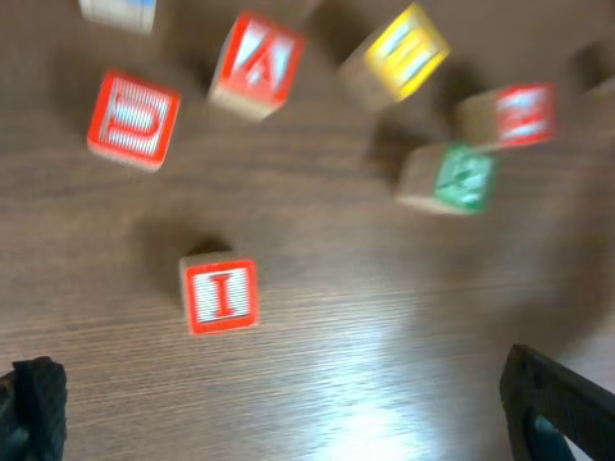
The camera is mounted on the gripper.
Work out how far the spot at pixel x=381, y=255 is from the camera's viewpoint. Answer in a sentence.

The distance between the lens and the spot at pixel x=381, y=255 is 24.4 cm.

Give me the range from the camera to the spot at pixel x=451, y=169. Answer in a sentence.

The camera sees the spot at pixel x=451, y=169 at a depth of 21.9 cm.

Determine whether the spot at pixel x=429, y=313 is located at a distance greater than 10 cm from the camera. Answer yes or no.

Yes

From the camera, how far is the spot at pixel x=443, y=201? Answer in a sentence.

The picture puts the spot at pixel x=443, y=201 at a depth of 22.0 cm.

How far away from the viewer does the spot at pixel x=536, y=21 sit? Answer in a sentence.

Relative to the camera, the spot at pixel x=536, y=21 sits at a depth of 27.1 cm.

closest to cam between the spot at pixel x=142, y=35 and the spot at pixel x=588, y=220? Answer in a sentence.

Of the spot at pixel x=142, y=35 and the spot at pixel x=588, y=220, nearest the camera position is the spot at pixel x=142, y=35.

